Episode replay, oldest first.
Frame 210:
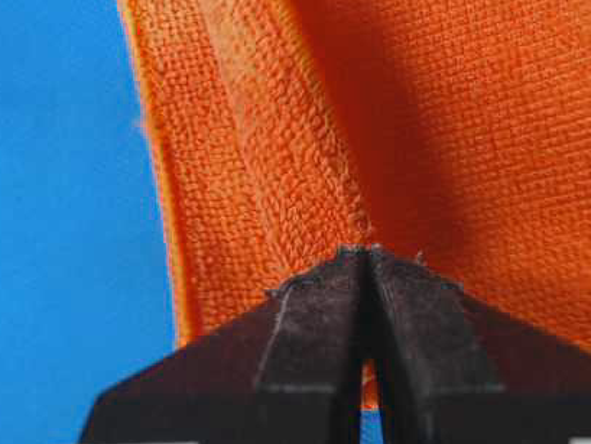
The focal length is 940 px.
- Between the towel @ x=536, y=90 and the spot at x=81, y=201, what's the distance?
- About 10.9 centimeters
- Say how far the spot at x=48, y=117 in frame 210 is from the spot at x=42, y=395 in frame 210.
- About 6.6 centimeters
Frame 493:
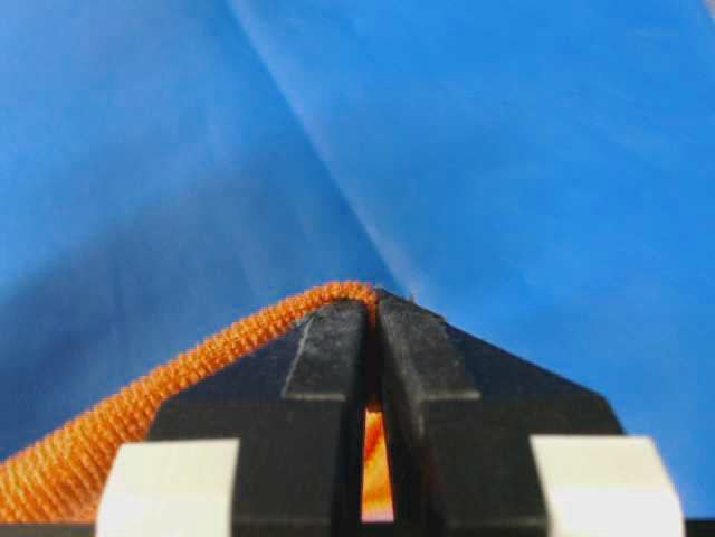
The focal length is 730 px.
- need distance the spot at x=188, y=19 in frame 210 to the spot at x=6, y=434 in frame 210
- About 10.8 centimeters
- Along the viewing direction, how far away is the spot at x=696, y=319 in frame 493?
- About 26.4 centimeters
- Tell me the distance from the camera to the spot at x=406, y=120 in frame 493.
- About 28.5 centimeters
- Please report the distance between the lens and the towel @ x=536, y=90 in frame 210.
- About 18.3 centimeters
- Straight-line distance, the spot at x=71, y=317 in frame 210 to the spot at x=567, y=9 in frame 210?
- About 13.0 centimeters
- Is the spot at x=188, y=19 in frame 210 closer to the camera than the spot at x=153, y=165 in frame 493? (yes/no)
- Yes
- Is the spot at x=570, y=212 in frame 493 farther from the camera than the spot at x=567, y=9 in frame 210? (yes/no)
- Yes
